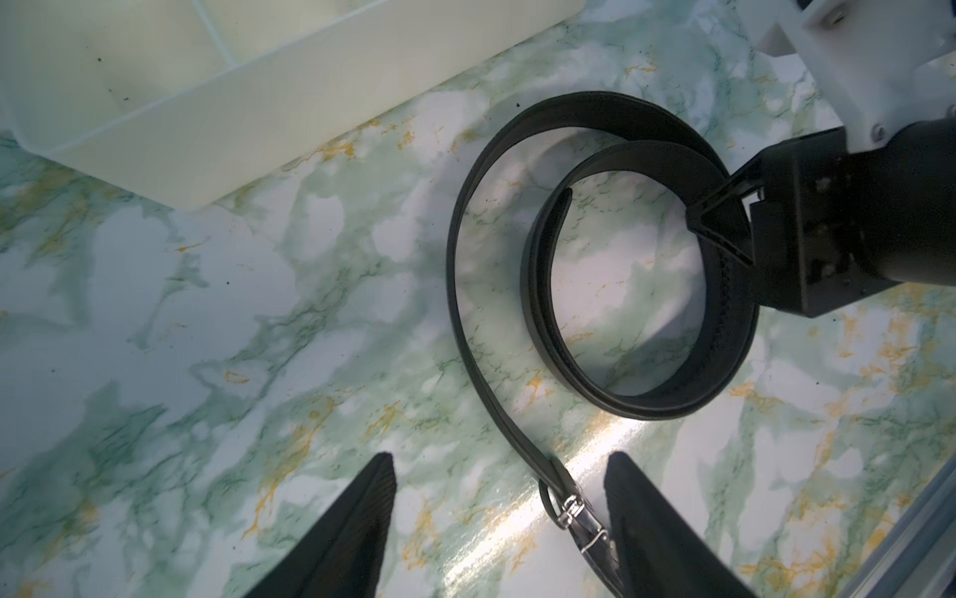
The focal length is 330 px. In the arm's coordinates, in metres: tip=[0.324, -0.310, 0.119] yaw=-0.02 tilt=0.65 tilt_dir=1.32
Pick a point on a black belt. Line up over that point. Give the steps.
Black belt: at (665, 150)
Where the gripper would land: (460, 405)
Gap right in the picture ~ 0.121 m
Gap up in the picture ~ 0.143 m
Picture right, in the arm's axes = (cos(yaw), sin(yaw)) = (cos(-0.02), sin(-0.02)) = (1.000, -0.020)
Picture up, in the arm's axes = (-sin(yaw), cos(yaw)) = (0.020, 1.000)
Move = gap right * picture right + gap up * picture up = 0.121 * (1.000, -0.020) + 0.143 * (0.020, 1.000) = (0.124, 0.141) m
New position = tip + move = (0.324, -0.310) + (0.124, 0.141) = (0.448, -0.169) m
Distance to move = sqrt(0.124**2 + 0.141**2) = 0.188 m
Lined up before the move (within 0.02 m)? 0.188 >= 0.02, so no
